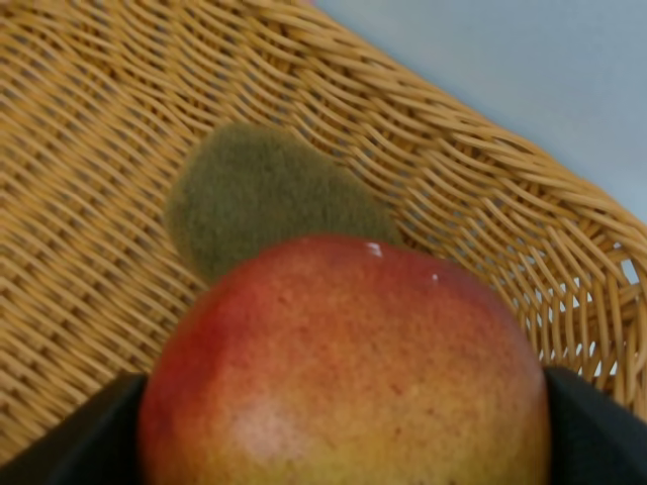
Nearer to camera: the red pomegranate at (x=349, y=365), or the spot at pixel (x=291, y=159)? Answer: Of the red pomegranate at (x=349, y=365) and the spot at pixel (x=291, y=159), the lower depth value goes to the red pomegranate at (x=349, y=365).
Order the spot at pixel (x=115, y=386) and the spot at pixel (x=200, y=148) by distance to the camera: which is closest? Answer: Of the spot at pixel (x=115, y=386) and the spot at pixel (x=200, y=148), the shallower in depth is the spot at pixel (x=115, y=386).
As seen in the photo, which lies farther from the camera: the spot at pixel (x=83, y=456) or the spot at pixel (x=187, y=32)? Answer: Comparing how far the spot at pixel (x=83, y=456) and the spot at pixel (x=187, y=32) are from the camera, the farther is the spot at pixel (x=187, y=32).
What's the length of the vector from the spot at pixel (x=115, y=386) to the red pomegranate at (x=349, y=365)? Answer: distance from the spot at pixel (x=115, y=386) to the red pomegranate at (x=349, y=365) is roughly 0.046 metres
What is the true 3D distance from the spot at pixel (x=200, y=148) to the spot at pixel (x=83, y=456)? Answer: The distance of the spot at pixel (x=200, y=148) from the spot at pixel (x=83, y=456) is about 0.110 metres.
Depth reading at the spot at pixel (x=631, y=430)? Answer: In this image, the depth of the spot at pixel (x=631, y=430) is roughly 0.090 metres.
